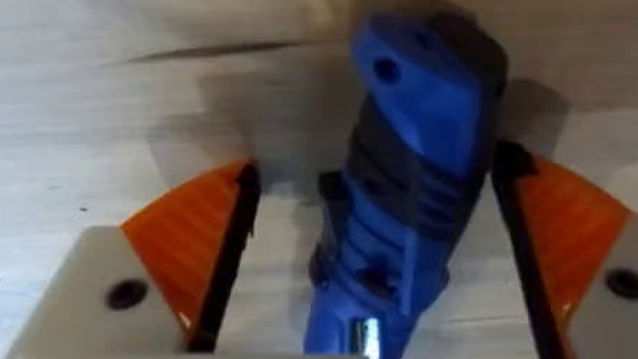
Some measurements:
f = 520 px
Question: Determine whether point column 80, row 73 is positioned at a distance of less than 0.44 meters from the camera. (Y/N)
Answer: Y

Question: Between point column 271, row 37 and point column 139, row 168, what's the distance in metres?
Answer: Around 0.079 meters

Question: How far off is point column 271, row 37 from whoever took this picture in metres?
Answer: Around 0.178 meters

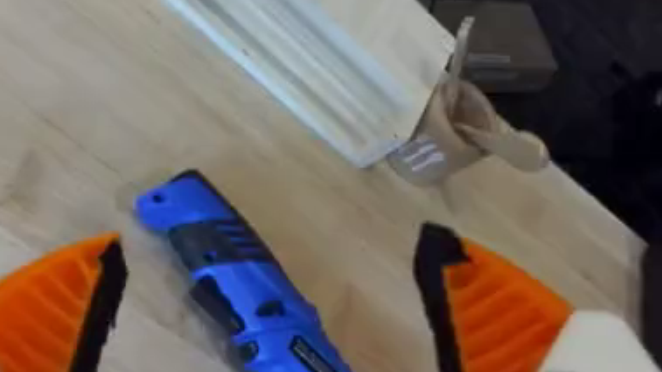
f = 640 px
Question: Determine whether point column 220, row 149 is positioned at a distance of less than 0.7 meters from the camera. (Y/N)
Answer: Y

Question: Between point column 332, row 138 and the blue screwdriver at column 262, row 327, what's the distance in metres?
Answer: Around 0.171 meters

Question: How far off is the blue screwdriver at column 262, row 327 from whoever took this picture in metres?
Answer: Around 0.333 meters

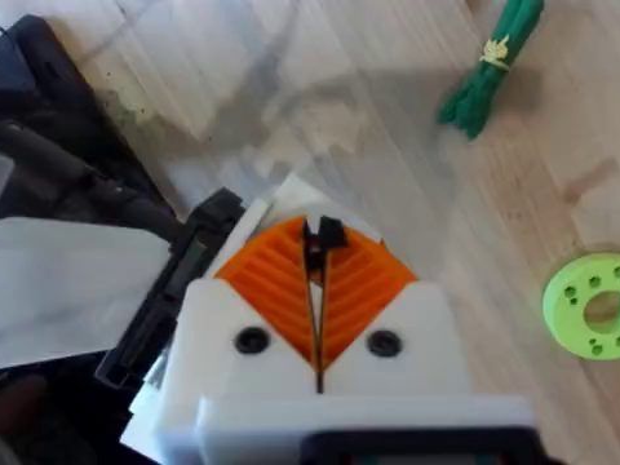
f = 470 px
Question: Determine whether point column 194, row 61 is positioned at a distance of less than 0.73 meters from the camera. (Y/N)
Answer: Y

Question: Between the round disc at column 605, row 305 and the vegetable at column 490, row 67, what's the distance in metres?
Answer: Around 0.219 meters

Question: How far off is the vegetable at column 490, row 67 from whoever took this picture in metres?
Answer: Around 0.346 meters

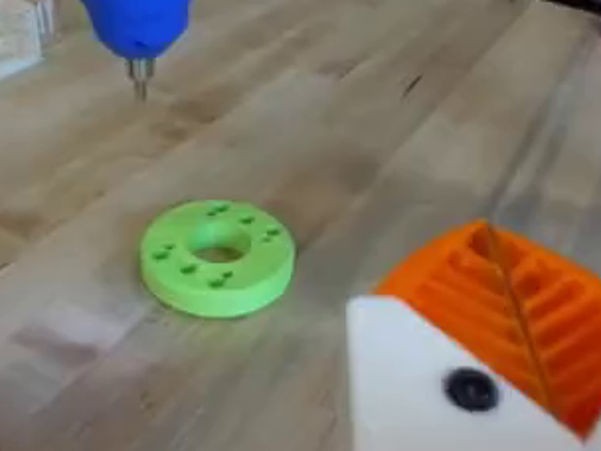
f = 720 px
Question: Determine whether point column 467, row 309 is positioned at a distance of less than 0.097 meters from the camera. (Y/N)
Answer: N

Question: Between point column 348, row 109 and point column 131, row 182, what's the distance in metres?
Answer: Around 0.212 meters

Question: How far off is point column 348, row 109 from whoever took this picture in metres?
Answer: Around 0.622 meters

